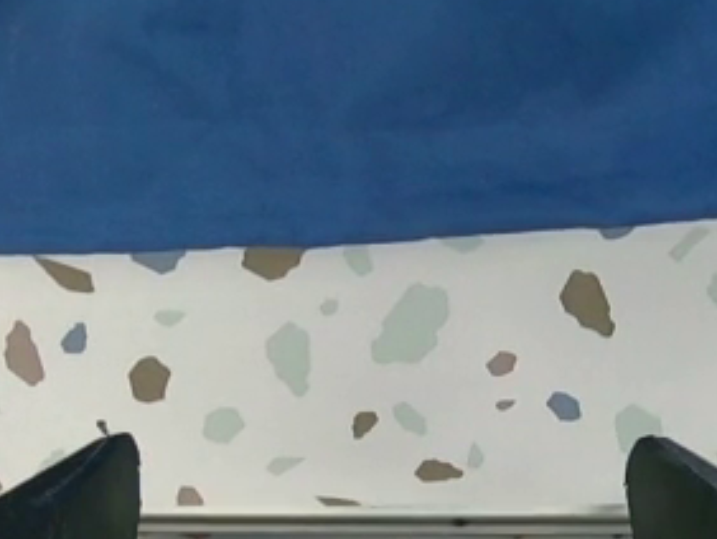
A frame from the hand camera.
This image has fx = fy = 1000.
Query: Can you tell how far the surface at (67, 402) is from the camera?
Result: around 30.1 cm
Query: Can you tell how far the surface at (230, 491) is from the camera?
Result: around 30.1 cm
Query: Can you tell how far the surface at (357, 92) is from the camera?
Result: around 23.4 cm
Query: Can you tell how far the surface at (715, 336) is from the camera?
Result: around 24.9 cm
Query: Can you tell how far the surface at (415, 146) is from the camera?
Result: around 23.5 cm
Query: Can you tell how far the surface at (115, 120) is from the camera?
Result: around 25.2 cm
